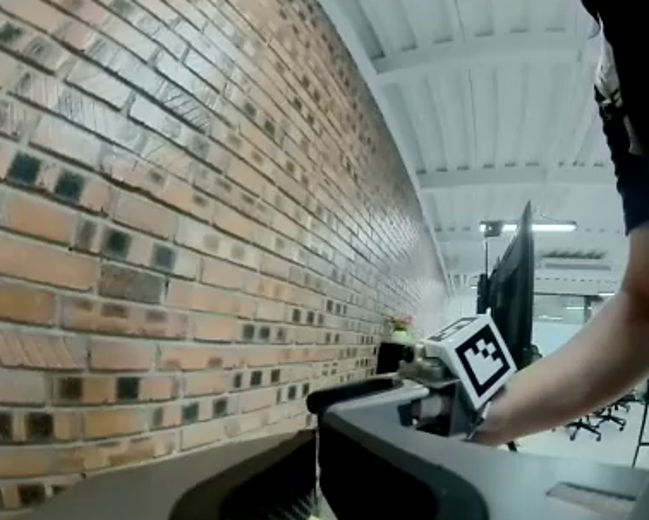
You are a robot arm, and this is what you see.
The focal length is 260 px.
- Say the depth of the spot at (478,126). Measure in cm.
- 218.0 cm.
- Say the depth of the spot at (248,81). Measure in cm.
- 63.1 cm.
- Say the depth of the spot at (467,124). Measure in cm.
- 220.0 cm.
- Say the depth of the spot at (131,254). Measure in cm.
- 38.8 cm.
